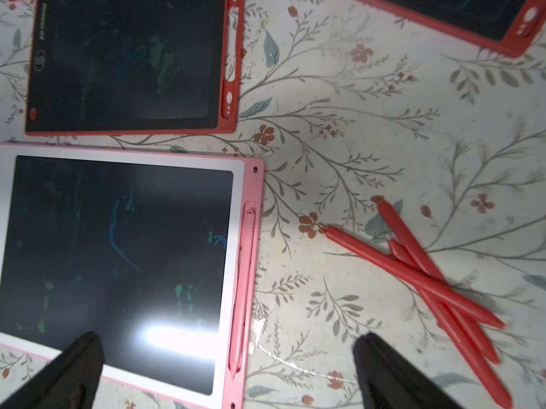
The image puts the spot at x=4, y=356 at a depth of 22.3 centimetres.
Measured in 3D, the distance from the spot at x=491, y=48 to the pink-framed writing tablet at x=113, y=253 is 31.8 centimetres.
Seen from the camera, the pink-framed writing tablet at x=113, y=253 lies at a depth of 21.2 centimetres.
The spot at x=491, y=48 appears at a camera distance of 19.8 centimetres.
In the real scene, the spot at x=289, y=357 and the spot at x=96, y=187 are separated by 21.1 centimetres, point to point.
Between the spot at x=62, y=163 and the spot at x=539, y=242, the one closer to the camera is the spot at x=539, y=242.
